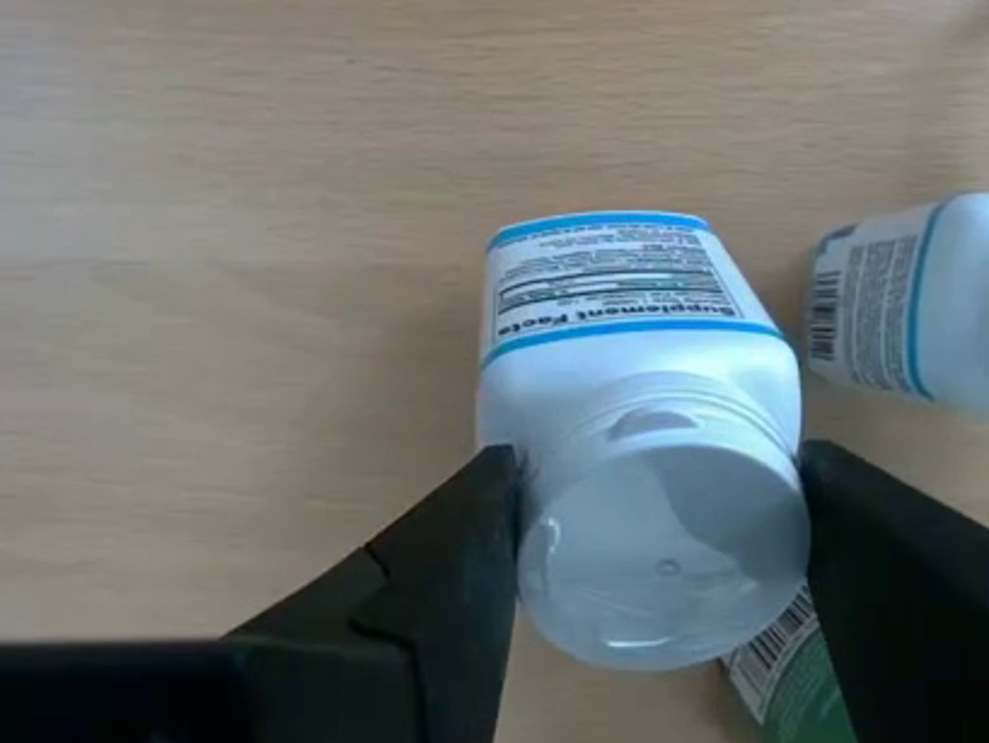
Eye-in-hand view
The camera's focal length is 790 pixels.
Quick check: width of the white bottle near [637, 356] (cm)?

4.0 cm

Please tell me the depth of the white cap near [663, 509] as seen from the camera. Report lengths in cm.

9.5 cm

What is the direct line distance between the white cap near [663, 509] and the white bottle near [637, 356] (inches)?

0.9 in

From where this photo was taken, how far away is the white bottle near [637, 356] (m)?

0.109 m

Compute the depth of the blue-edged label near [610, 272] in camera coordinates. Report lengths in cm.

12.7 cm

